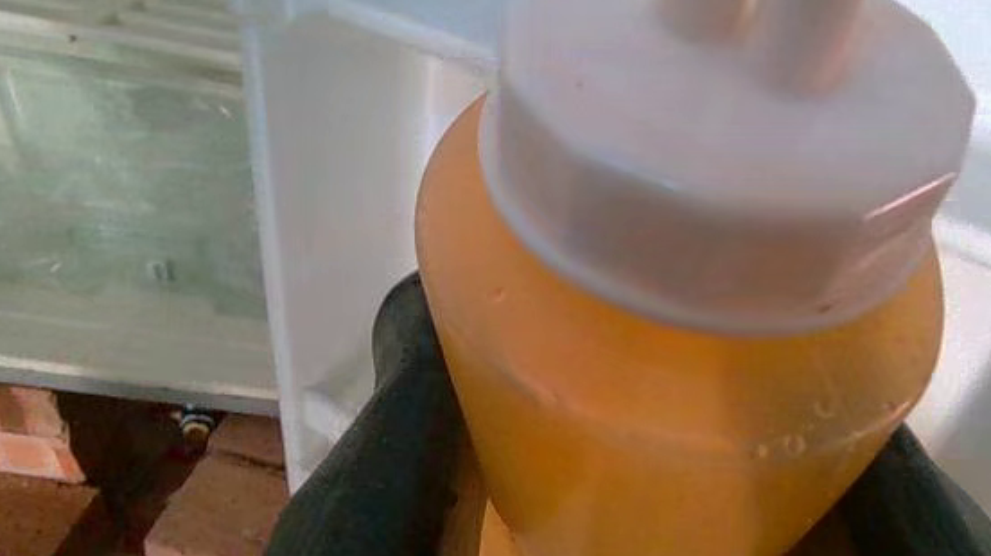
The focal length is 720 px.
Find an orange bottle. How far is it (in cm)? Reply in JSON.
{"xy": [683, 425], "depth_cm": 5.3}
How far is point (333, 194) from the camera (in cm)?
32.4
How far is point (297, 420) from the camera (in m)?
0.378
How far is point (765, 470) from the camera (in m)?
0.054
